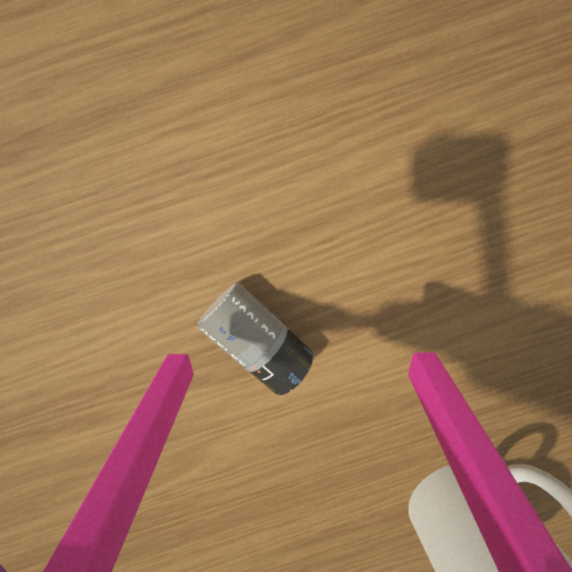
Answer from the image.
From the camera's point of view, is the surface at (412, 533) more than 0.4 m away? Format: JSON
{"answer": false}
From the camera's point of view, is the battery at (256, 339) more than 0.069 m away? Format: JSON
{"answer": true}
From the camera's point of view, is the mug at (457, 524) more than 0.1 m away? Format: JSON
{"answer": true}
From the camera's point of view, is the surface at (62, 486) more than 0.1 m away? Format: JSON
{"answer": true}
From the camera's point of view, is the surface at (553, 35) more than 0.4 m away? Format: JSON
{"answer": false}
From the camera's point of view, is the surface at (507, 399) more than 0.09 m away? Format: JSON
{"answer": true}
